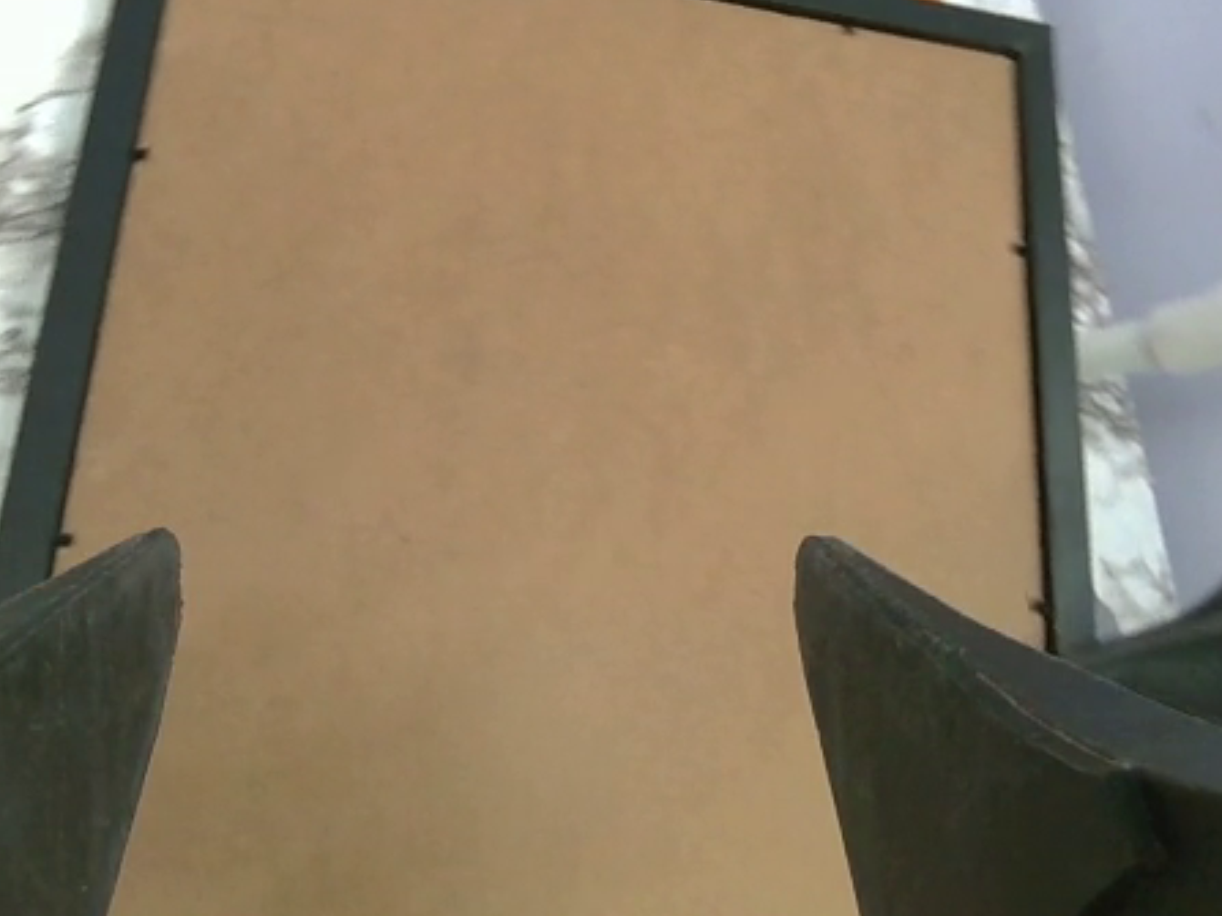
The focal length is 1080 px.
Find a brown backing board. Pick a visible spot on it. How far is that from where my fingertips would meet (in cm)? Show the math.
Where the fingertips would meet: pixel (485, 559), depth ≈ 14.9 cm
Brown backing board: pixel (539, 293), depth ≈ 34.3 cm
Forward = object depth - fingertip depth = 34.3 - 14.9 = 19.4 cm
Right of the fingertips ≈ 0.9 cm
Down from the fingertips ≈ -6.0 cm
Distance = √(forward² + right² + down²) = √(19.4² + 0.9² + (-6.0)²) = 20.3 cm
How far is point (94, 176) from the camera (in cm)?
31.9
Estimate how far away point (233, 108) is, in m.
0.34
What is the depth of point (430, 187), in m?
0.34
